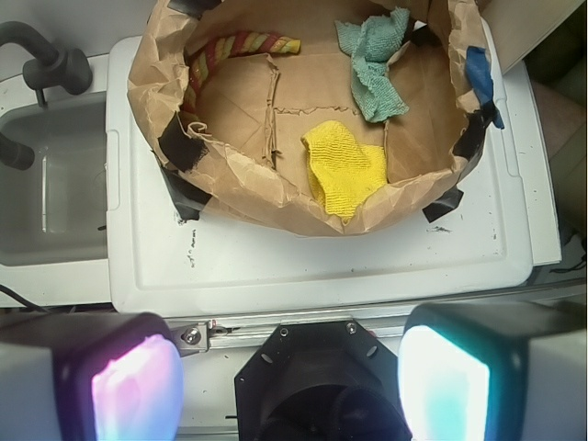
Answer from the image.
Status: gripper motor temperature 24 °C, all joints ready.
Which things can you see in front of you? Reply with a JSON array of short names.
["paper bag", "yellow cloth", "teal cloth", "striped rope", "sink", "tap", "white counter"]
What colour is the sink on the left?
Grey
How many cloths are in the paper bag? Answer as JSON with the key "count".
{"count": 2}
i need the depth for the small grey sink located at (55, 183)
In cm, please. Number only.
36.9
I'm trying to figure out if the crumpled brown paper bag located at (239, 197) or the white plastic counter located at (313, 266) is closer to the camera. Which?
crumpled brown paper bag
Would the spot located at (50, 64) be farther from the viewpoint than the surface at (236, 193)? Return a boolean.
true
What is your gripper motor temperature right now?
24 °C
